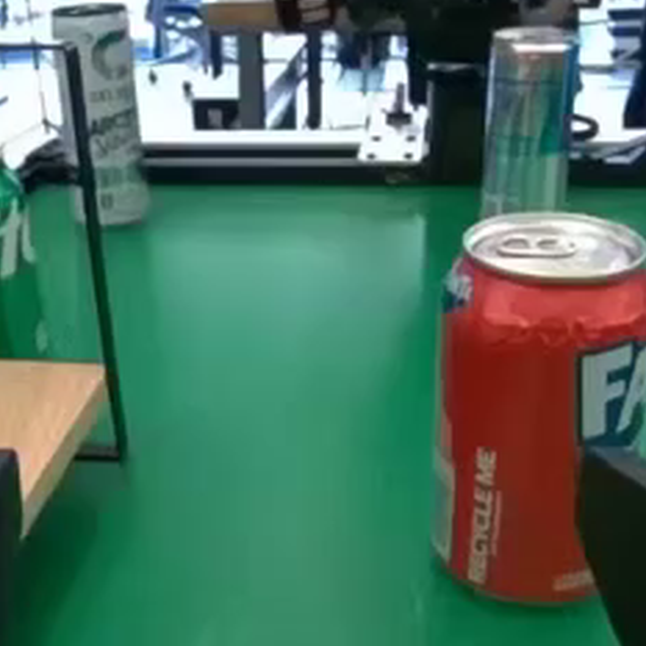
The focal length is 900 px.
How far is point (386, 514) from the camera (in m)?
0.38
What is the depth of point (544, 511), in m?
0.30
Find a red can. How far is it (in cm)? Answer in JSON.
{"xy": [550, 298], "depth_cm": 27.4}
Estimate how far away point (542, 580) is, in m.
0.31
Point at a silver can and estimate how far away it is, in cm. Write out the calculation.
Location: (530, 90)
Opposite edges: (488, 121), (569, 126)
Size in the image = sqrt((569 - 488)^2 + (126 - 121)^2) = 81 px
Actual size: about 5.0 cm
Distance = focal length * actual size / size in the image = 900 * 5.0 / 81 = 55.6 cm
